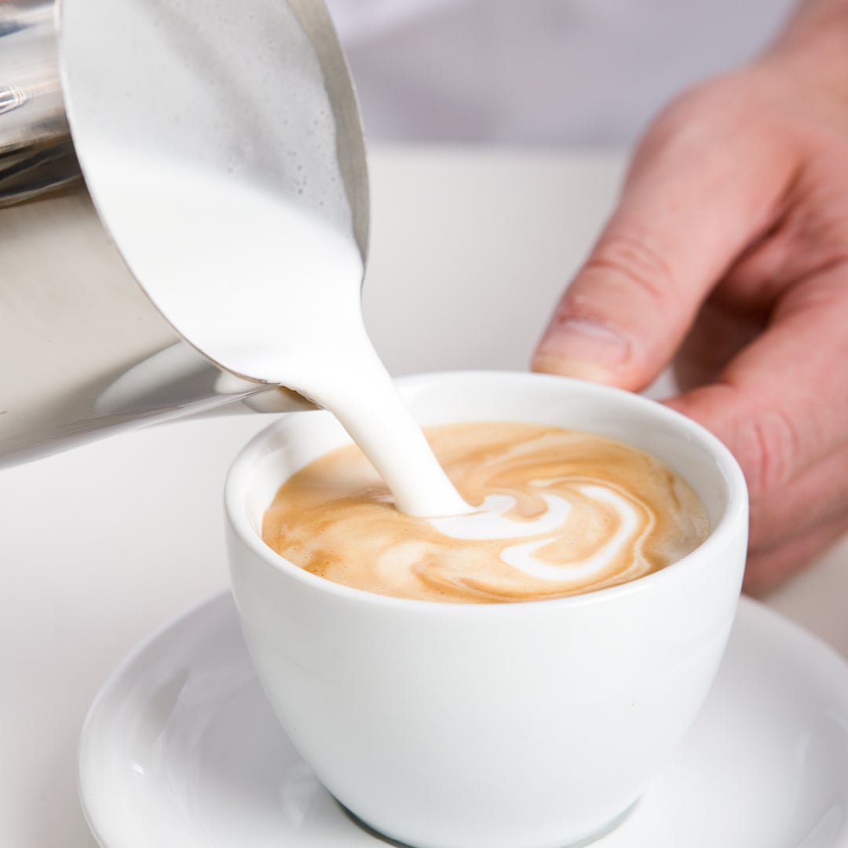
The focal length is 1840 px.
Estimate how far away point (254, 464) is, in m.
0.356
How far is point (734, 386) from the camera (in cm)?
42.3
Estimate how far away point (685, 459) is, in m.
0.359
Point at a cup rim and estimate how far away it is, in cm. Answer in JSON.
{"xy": [517, 606], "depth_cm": 30.0}
